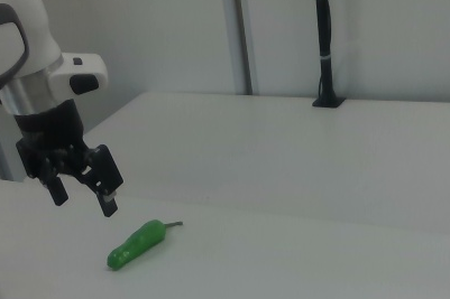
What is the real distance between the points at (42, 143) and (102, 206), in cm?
11.6
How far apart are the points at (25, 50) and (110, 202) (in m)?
0.233
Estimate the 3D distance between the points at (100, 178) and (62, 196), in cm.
12.5
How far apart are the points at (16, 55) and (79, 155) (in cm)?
16.6
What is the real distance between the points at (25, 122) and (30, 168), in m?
0.117
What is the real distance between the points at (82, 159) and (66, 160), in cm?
2.3
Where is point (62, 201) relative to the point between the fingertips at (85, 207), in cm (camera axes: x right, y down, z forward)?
-3.8, -1.0, 1.9
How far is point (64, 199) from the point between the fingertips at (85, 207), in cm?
4.3
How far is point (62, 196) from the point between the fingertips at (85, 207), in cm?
4.4
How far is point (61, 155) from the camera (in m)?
0.872
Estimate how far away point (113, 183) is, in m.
0.875
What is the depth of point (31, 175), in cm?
93.6
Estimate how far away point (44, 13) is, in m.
0.775
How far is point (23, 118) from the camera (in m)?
0.829
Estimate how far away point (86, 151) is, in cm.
85.4
